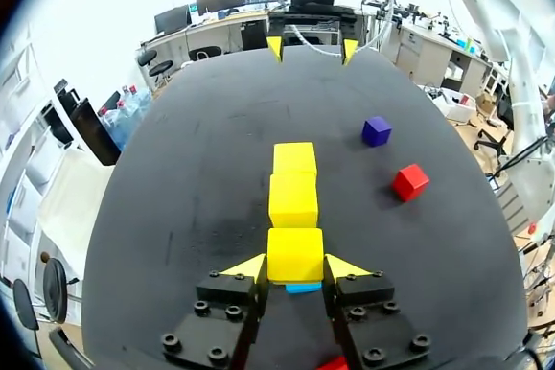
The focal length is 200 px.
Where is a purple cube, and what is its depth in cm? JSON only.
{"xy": [376, 132], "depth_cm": 25.7}
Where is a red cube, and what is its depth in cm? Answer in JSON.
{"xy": [410, 183], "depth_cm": 20.3}
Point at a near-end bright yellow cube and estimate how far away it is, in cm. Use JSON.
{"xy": [292, 157], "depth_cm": 14.7}
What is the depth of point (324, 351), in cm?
13.3
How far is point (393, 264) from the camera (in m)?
0.179
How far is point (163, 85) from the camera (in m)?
2.140
